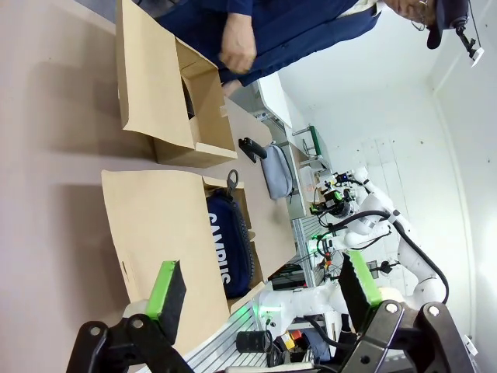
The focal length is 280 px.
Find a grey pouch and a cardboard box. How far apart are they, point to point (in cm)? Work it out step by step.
Grey pouch: pixel (276, 169), depth ≈ 117.9 cm
Cardboard box: pixel (158, 214), depth ≈ 35.4 cm
Offset in the image plane ≈ 26.7 cm
Depth offset = 117.9 − 35.4 = 82.5 cm
Total distance = √(offset in the image plane² + depth offset²) = √(26.7² + 82.5²) = 86.7 cm
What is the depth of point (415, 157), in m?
3.127
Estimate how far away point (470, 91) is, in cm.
231.1
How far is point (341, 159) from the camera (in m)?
3.461
